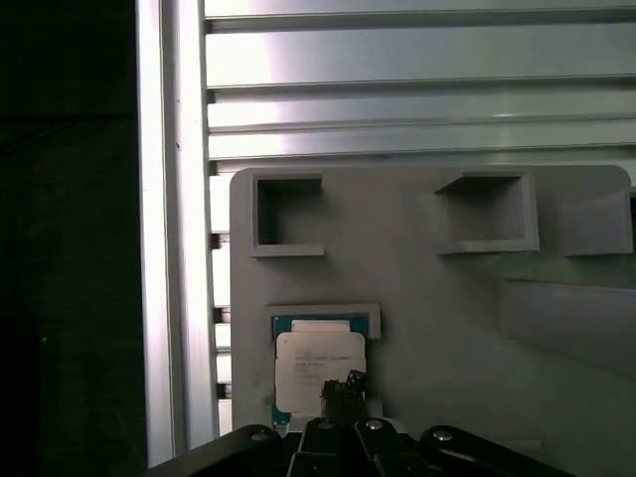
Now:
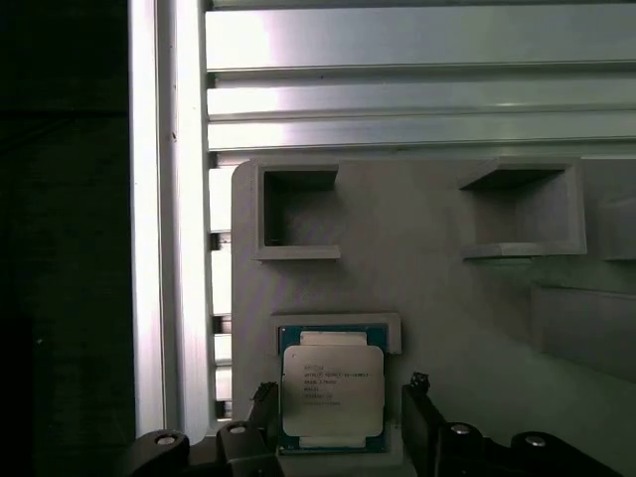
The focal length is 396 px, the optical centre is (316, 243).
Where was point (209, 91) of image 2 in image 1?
[209, 106]
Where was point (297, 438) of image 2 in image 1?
[289, 414]
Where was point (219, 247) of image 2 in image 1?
[219, 246]
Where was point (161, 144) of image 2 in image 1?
[167, 153]
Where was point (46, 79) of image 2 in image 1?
[49, 83]
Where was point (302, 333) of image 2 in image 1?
[293, 321]
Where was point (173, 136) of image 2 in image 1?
[177, 146]
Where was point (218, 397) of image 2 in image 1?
[219, 381]
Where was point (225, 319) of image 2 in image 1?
[224, 310]
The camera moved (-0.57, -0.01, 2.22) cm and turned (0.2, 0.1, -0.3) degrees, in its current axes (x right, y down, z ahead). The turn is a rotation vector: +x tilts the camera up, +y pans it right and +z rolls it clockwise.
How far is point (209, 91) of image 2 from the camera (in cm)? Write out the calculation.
Match in image 1: (209, 106)
Lens distortion: small
Corrected for the turn = (209, 106) rotated by (-0.2, -0.1, 0.3) degrees = (209, 107)
Disparity in y = 107 − 91 = 16 px
Pixels from centre = 107 − 243 = -136 px
Depth = (focal length × move down − pixels from centre × move ahead) ÷ disparity = (396 × (-0.01) − (-136) × 2.22) ÷ 16 = (-3.96 − (-301.92)) ÷ 16 = 297.96 ÷ 16 = 18.6 cm
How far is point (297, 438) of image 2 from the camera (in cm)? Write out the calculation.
Match in image 1: (289, 414)
Lens distortion: small
Corrected for the turn = (289, 414) rotated by (-0.2, -0.1, 0.3) degrees = (287, 416)
Disparity in y = 416 − 438 = -22 px
Pixels from centre = 416 − 243 = 173 px
Depth = (focal length × move down − pixels from centre × move ahead) ÷ disparity = (396 × (-0.01) − 173 × 2.22) ÷ (-22) = (-3.96 − 384.06) ÷ (-22) = -388.02 ÷ (-22) = 17.6 cm
